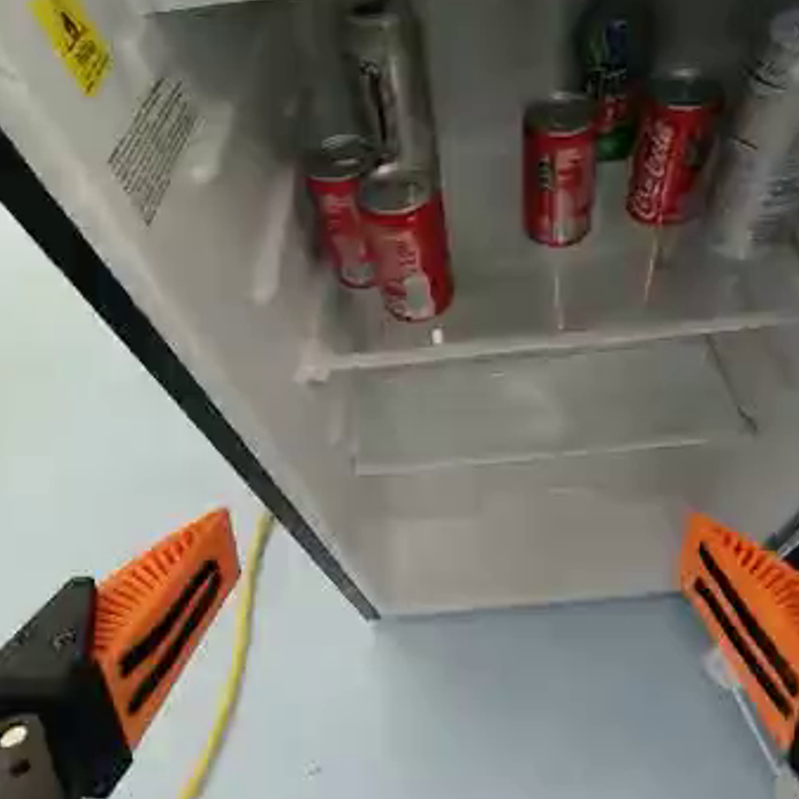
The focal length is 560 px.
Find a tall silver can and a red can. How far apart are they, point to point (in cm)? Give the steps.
Tall silver can: pixel (379, 39), depth ≈ 40.2 cm
Red can: pixel (684, 107), depth ≈ 39.6 cm
Difference in the image plane ≈ 22.3 cm
Depth difference = 40.2 − 39.6 = 0.6 cm
Distance = √(difference in the image plane² + depth difference²) = √(22.3² + 0.6²) = 22.3 cm
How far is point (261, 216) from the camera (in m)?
0.37
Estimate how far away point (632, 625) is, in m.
0.65
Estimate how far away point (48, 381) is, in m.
0.94
